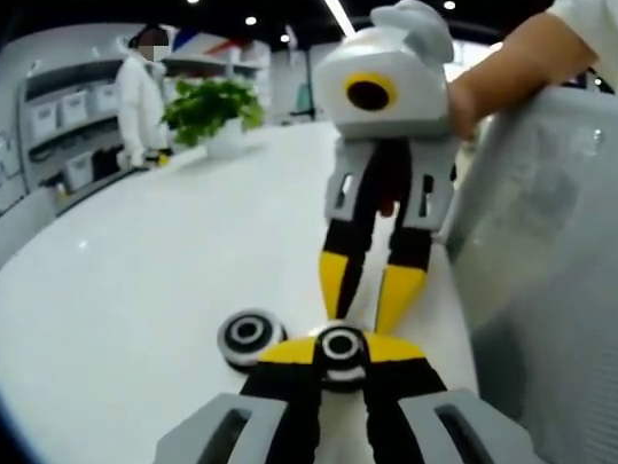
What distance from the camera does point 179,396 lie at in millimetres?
112

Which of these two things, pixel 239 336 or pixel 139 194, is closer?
pixel 239 336

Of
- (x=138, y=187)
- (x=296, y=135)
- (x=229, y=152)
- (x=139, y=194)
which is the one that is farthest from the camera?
(x=296, y=135)

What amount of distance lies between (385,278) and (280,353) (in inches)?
2.69

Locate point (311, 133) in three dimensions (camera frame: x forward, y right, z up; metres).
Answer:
(1.089, 0.004, 0.464)

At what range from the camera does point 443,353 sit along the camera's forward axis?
4.79 inches

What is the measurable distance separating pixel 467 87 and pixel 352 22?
4.783 metres

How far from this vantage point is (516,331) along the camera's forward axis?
0.128 m

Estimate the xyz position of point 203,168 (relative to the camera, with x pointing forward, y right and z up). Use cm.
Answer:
(67.6, -32.3, 18.6)

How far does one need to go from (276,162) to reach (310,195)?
0.278m

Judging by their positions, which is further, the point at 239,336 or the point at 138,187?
the point at 138,187

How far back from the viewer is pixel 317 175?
45.9 cm

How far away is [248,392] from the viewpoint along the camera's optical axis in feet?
0.217

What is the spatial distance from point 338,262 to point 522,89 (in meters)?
0.239

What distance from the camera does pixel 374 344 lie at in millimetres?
95

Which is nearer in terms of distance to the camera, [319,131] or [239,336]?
[239,336]

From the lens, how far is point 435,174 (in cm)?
12.4

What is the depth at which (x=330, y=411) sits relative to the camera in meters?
0.104

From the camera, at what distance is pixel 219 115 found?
2.177ft

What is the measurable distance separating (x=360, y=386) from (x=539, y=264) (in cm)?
16.3

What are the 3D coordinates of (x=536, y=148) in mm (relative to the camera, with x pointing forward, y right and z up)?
(140, 204, 76)

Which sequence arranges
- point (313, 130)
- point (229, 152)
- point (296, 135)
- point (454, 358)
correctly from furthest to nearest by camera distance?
point (313, 130) → point (296, 135) → point (229, 152) → point (454, 358)

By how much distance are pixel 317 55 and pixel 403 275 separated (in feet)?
17.719
